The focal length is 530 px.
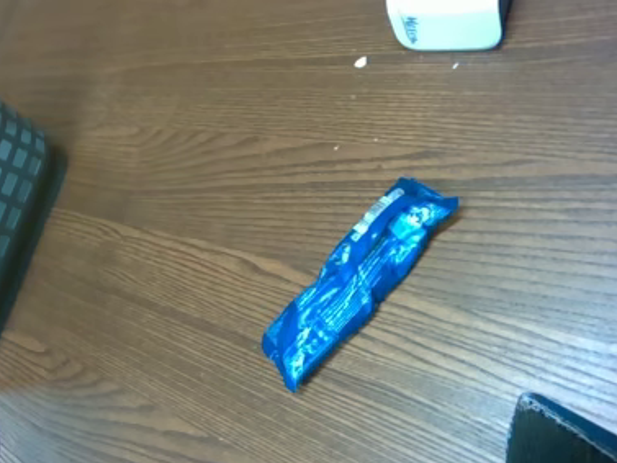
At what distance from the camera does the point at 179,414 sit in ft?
1.573

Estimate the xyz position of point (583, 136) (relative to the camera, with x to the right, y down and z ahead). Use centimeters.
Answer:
(19.6, -6.8, 40.3)

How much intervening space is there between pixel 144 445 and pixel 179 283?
157mm

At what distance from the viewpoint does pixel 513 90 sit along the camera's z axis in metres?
0.438

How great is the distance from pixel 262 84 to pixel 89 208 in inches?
10.54

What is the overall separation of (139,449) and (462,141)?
15.70 inches

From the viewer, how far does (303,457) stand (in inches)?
16.43

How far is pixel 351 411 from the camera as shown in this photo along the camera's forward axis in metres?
0.413

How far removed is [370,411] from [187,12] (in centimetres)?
53.6

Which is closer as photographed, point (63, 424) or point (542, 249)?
point (542, 249)

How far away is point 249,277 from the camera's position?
493 millimetres

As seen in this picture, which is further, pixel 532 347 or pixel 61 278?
pixel 61 278

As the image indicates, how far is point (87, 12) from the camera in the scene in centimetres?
79.5

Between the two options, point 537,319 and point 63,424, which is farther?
point 63,424

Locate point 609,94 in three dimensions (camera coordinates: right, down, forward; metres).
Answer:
(0.215, -0.099, 0.405)

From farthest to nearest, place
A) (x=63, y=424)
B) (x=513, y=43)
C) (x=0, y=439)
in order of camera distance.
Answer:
(x=0, y=439) → (x=63, y=424) → (x=513, y=43)

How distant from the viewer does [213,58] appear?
2.023ft

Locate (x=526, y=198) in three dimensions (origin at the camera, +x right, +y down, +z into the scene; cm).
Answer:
(15.7, -2.4, 40.7)

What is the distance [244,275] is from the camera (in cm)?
49.7

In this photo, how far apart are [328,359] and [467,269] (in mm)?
129

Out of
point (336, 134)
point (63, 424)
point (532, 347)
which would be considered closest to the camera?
point (532, 347)

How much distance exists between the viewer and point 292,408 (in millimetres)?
434

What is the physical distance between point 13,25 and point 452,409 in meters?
0.965
